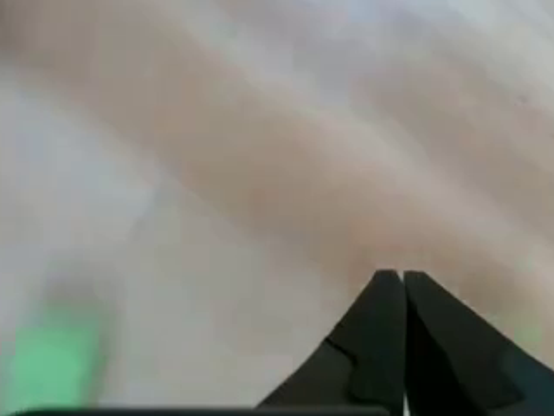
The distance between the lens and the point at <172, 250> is 0.16 m.
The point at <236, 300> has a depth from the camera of 0.16 m.
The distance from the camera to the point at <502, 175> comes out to 0.16 m.
